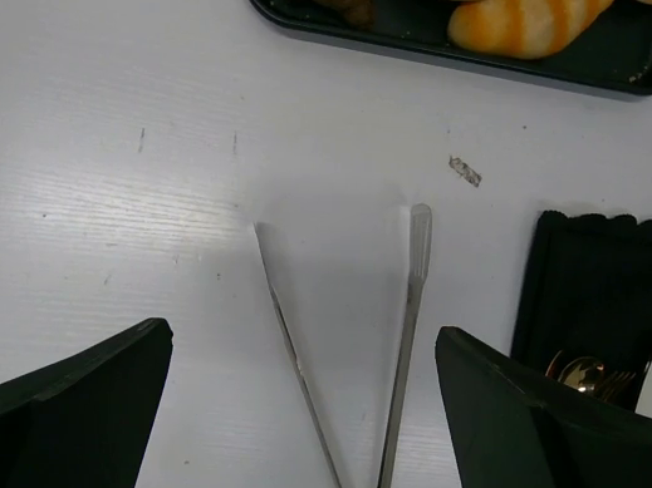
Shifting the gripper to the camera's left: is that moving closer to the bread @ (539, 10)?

no

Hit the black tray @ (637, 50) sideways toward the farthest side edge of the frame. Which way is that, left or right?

left

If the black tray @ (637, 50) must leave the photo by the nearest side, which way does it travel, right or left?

right

